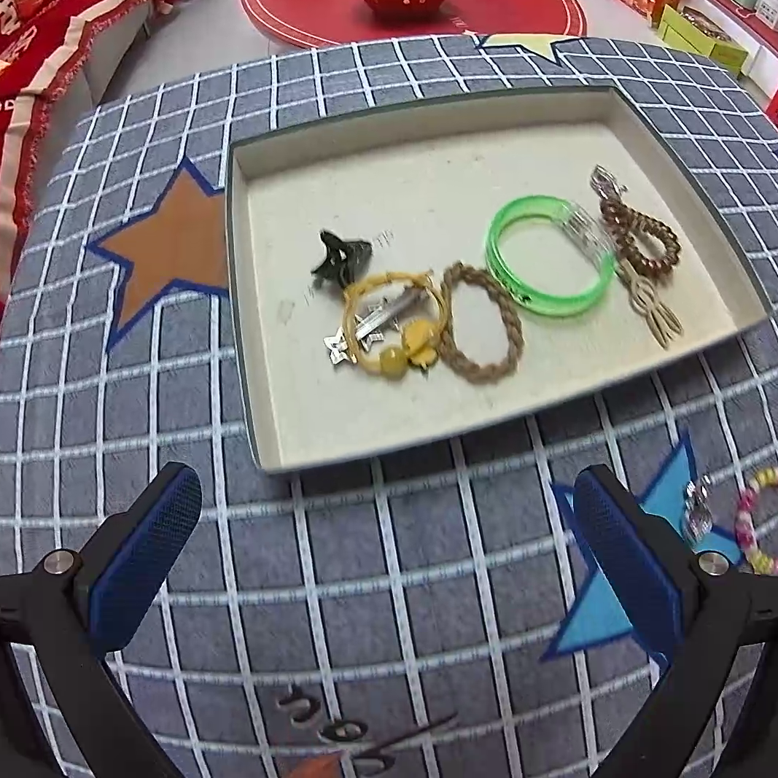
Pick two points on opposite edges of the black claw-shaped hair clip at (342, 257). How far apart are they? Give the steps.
True size ≈ 2.4 cm
Edge pixels: (337, 285), (346, 240)
Size in pixels = sqrt((346 - 337)^2 + (285 - 240)^2) = 46 px
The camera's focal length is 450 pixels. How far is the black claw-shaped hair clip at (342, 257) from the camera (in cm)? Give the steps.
Distance from the camera = focal length * true size / size in pixels = 450 * 2.4 / 46 = 23.5 cm
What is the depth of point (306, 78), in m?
0.347
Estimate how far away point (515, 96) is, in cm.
27.5
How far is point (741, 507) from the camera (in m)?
0.174
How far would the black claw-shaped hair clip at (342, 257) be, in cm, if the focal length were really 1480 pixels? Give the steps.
Distance from the camera = focal length * true size / size in pixels = 1480 * 2.4 / 46 = 77.2 cm
